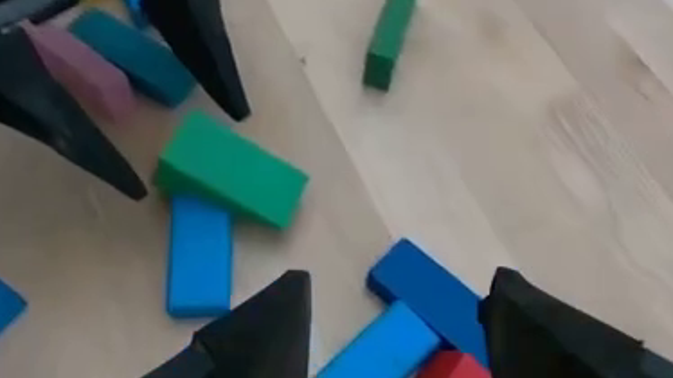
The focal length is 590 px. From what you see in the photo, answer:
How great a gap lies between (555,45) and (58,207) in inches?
11.02

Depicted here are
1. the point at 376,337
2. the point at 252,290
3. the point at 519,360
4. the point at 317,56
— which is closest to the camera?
the point at 519,360

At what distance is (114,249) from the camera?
10.07 inches

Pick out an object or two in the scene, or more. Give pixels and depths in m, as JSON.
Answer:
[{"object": "pink bar", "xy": [80, 65], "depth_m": 0.276}]

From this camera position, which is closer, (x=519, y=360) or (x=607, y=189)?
(x=519, y=360)

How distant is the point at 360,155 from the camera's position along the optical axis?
11.41 inches

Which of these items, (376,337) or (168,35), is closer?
(376,337)

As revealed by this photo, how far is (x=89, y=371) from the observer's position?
22.9 cm

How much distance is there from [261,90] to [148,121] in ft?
0.195

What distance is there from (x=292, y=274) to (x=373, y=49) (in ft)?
0.693

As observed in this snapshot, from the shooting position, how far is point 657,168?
11.72 inches

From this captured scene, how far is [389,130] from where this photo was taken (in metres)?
0.299

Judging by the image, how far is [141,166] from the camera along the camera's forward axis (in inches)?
10.94

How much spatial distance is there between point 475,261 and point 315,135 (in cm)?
10.0

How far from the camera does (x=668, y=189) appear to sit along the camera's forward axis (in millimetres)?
291

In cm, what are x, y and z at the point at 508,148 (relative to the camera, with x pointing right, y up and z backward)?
(8.8, 2.1, -29.8)

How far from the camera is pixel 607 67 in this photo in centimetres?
33.2

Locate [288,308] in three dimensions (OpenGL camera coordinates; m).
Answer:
(-0.007, -0.018, -0.086)
